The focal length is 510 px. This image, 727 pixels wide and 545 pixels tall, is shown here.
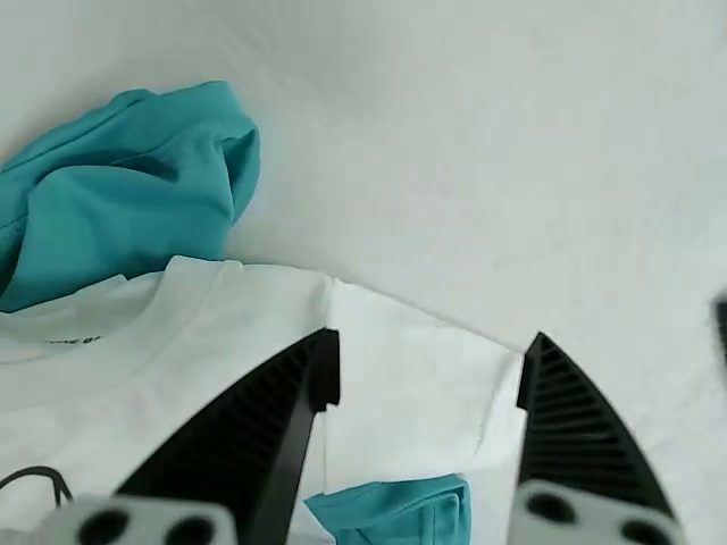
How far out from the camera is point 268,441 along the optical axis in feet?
0.307

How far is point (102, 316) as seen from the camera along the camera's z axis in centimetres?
20.6

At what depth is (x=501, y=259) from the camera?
237 millimetres

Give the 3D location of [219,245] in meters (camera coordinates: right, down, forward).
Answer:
(-0.064, -0.013, 0.228)

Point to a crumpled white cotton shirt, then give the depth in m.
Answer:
[158,341], 0.199 m

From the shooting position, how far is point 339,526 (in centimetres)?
23.4

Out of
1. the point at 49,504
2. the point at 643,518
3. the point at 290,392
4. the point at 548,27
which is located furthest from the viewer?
the point at 548,27

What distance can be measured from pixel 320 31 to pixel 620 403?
8.67 inches

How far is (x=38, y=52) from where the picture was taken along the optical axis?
0.244 meters

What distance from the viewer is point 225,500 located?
8.1 cm

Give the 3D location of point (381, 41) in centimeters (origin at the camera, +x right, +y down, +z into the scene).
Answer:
(0.8, -10.6, 23.5)

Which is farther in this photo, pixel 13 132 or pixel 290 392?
pixel 13 132

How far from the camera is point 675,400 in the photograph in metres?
0.236

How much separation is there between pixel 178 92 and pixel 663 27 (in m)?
0.213

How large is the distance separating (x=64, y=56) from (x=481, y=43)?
19.5 cm

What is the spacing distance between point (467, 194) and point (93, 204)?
0.526 ft

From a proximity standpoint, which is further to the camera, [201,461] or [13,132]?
[13,132]

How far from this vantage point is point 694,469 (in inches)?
9.34

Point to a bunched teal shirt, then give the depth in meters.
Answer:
(126, 210), 0.214 meters
